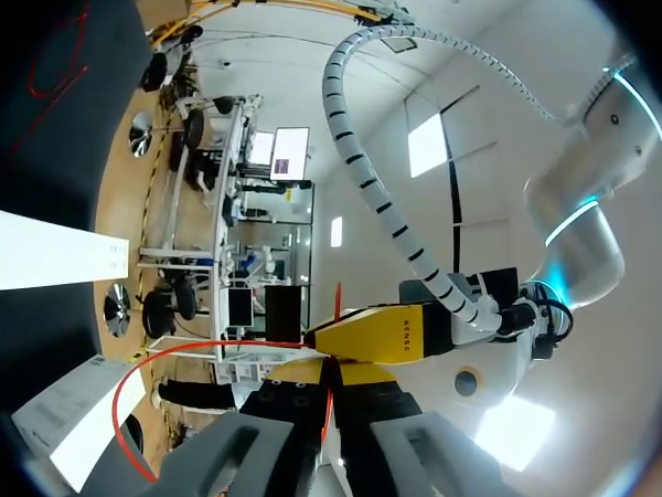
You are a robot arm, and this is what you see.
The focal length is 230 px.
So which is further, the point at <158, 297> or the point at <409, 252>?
the point at <158, 297>
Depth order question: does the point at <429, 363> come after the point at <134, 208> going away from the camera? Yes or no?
yes
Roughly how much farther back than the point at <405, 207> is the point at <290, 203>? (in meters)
3.22 metres
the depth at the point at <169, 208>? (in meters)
2.07 metres
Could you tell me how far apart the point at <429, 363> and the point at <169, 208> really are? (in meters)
3.16 metres
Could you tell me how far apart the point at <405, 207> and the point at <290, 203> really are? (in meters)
3.80 metres
